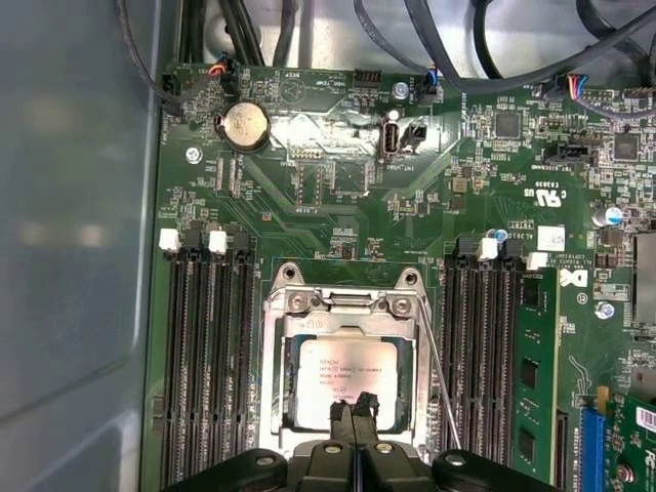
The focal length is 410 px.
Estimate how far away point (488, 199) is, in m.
0.191
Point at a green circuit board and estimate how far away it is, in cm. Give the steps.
Pixel: (318, 200)
Opposite edges: (153, 277), (631, 295)
Size in pixels = sqrt((631 - 153)**2 + (295 - 277)**2) = 478 px
Physical size ~ 22.4 cm
Depth = focal length * physical size / size in pixels = 410 * 22.4 / 478 = 19.2 cm
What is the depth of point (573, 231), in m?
0.192
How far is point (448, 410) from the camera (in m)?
0.181
